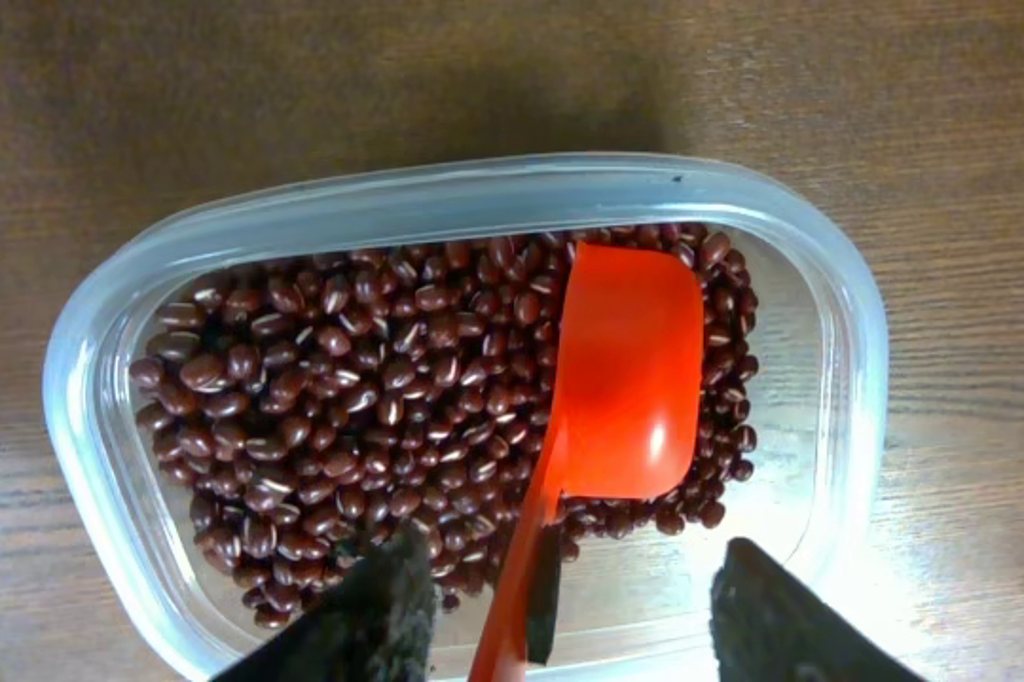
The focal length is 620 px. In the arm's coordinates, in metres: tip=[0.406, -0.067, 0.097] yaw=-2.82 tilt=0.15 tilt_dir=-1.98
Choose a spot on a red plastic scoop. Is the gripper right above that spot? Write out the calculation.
Red plastic scoop: pixel (626, 398)
Going straight down, the gripper lands at: (558, 414)
Offset right in the image ≈ 0.011 m
Offset up in the image ≈ 0.017 m
Image right, in the arm's axes = (cos(yaw), sin(yaw)) = (cos(-2.82), sin(-2.82)) = (-0.949, -0.316)
Image up, in the arm's axes = (-sin(yaw), cos(yaw)) = (0.316, -0.949)
Move = offset right · image right + offset up · image up = 0.011 · (-0.949, -0.316) + 0.017 · (0.316, -0.949) = (-0.005, -0.020) m
New position = tip + move = (0.406, -0.067) + (-0.005, -0.020) = (0.401, -0.087) m
Distance to move = √((-0.005)² + (-0.020)²) = 0.021 m
Lined up (within 0.02 m)? 0.021 ≥ 0.02, so no
